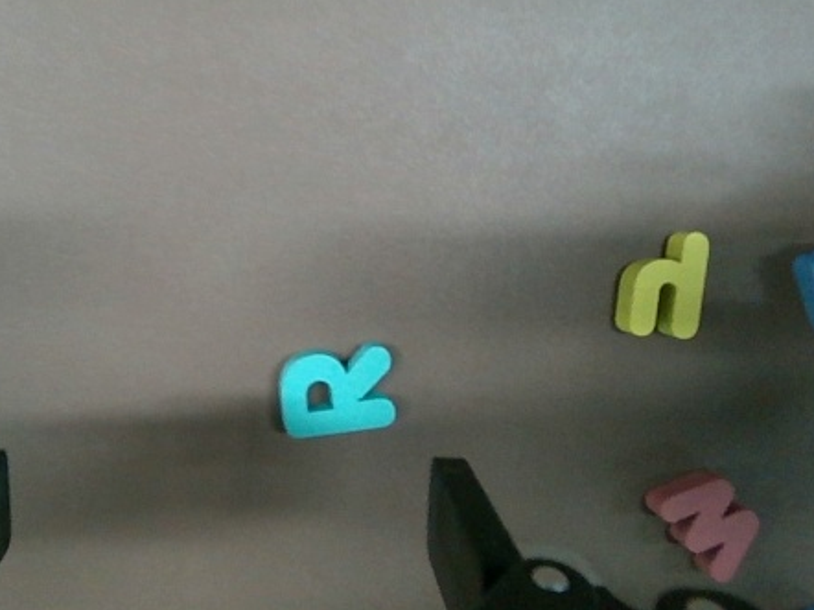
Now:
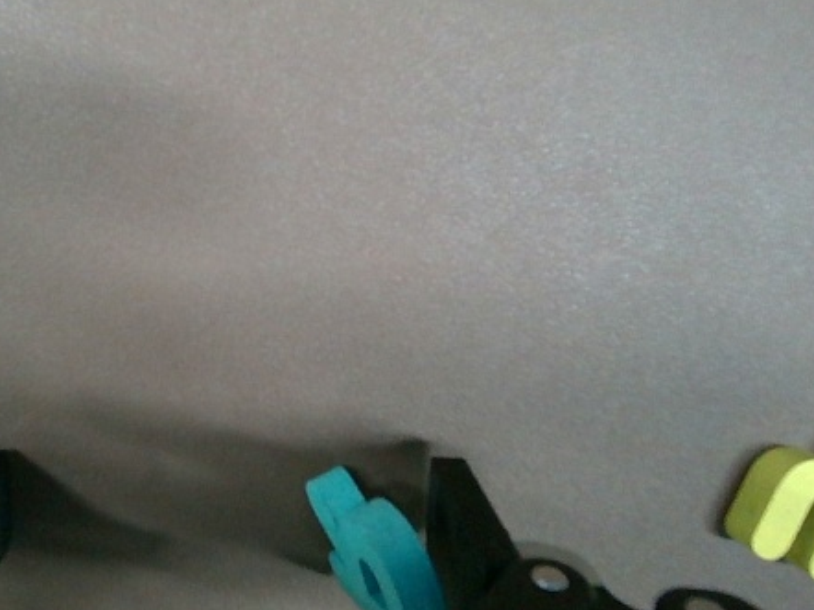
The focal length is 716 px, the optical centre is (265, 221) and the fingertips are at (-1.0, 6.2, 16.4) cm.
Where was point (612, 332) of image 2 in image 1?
[497, 225]
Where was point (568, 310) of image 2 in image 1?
[464, 220]
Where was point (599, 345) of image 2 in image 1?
[492, 236]
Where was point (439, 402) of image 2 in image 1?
[399, 309]
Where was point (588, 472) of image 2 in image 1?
[514, 320]
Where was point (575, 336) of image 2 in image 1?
[474, 235]
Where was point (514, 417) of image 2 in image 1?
[453, 300]
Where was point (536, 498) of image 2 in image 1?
[479, 353]
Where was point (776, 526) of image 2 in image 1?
[643, 313]
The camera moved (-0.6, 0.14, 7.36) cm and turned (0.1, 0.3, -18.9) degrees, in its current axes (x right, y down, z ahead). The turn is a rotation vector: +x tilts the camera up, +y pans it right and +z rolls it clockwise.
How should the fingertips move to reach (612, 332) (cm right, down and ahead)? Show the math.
In image 1: (497, 225)
Lens distortion: small
Without the rotation = (497, 225) rotated by (-0.1, -0.3, 18.9) degrees = (479, 300)
Parallax in x = 479 − 612 = -133 px
Pixels from centre = 479 − 265 = 214 px
Depth = (focal length × move right − pixels from centre × move ahead) ÷ parallax = (716 × (-0.6) − 214 × 7.36) ÷ (-133) = (-429.6 − 1575.04) ÷ (-133) = -2004.64 ÷ (-133) = 15.1 cm
Right of the camera = (x − centre x) × depth ÷ focal length = (612 − 265) × 15.1 ÷ 716 = 7.3 cm
Down from the camera = (y − centre y) × depth ÷ focal length = (332 − 221) × 15.1 ÷ 716 = 2.3 cm
From the fingertips = (right, down, depth) − fingertips = (7.3, 2.3, 15.1) − (-1.0, 6.2, 16.4) = (8.3, -3.9, -1.3) cm
Between the fingers? no
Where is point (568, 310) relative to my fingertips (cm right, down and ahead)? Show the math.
In image 1: (464, 220)
Lens distortion: small
Without the rotation = (464, 220) rotated by (-0.1, -0.3, 18.9) degrees = (449, 285)
Parallax in x = 449 − 568 = -119 px
Pixels from centre = 449 − 265 = 184 px
Depth = (focal length × move right − pixels from centre × move ahead) ÷ parallax = (716 × (-0.6) − 184 × 7.36) ÷ (-119) = (-429.6 − 1354.24) ÷ (-119) = -1783.84 ÷ (-119) = 15.0 cm
Right of the camera = (x − centre x) × depth ÷ focal length = (568 − 265) × 15.0 ÷ 716 = 6.3 cm
Down from the camera = (y − centre y) × depth ÷ focal length = (310 − 221) × 15.0 ÷ 716 = 1.9 cm
From the fingertips = (right, down, depth) − fingertips = (6.3, 1.9, 15.0) − (-1.0, 6.2, 16.4) = (7.3, -4.3, -1.4) cm
Between the fingers? no
